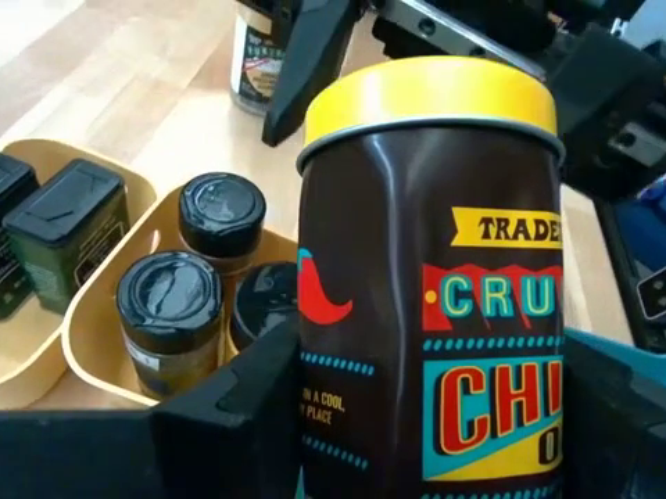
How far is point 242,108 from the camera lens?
0.450 meters

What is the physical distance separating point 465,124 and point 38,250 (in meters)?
0.230

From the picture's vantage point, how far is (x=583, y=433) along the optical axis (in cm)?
6.5

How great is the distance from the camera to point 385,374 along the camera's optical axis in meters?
0.070

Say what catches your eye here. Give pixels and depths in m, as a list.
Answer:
- yellow-capped jar (429, 283): 0.070 m

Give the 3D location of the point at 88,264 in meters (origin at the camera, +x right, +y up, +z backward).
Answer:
(-0.136, -0.008, -0.257)

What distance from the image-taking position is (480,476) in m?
0.066

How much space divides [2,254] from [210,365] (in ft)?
0.420

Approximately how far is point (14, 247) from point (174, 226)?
78mm

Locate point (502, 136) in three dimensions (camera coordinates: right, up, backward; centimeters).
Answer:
(2.8, 1.9, -7.2)

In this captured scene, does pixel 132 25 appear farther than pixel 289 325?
Yes

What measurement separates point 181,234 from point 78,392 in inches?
4.50

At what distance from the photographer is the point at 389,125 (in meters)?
0.074

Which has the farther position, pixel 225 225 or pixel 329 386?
pixel 225 225

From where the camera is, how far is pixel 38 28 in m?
0.445

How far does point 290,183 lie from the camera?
1.338ft

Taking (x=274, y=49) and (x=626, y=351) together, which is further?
(x=274, y=49)

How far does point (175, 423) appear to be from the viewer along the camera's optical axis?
0.138 feet
